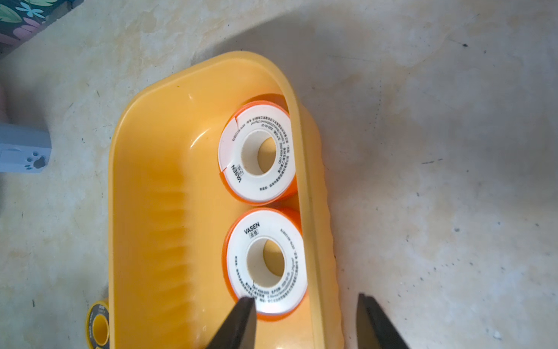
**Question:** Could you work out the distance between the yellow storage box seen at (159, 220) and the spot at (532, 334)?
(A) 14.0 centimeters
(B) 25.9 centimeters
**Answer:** (B) 25.9 centimeters

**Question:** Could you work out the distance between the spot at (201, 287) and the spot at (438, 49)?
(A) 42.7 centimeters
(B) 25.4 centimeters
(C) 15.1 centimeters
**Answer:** (B) 25.4 centimeters

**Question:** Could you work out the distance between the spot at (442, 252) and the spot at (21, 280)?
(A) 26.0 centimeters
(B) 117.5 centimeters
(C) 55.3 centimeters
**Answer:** (C) 55.3 centimeters

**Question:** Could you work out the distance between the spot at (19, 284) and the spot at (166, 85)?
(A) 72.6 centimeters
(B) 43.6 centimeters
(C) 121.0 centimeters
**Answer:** (B) 43.6 centimeters

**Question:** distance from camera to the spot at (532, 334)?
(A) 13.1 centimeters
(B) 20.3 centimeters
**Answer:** (A) 13.1 centimeters

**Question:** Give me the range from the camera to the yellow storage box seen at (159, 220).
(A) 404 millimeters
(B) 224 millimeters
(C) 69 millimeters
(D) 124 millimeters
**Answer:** (B) 224 millimeters

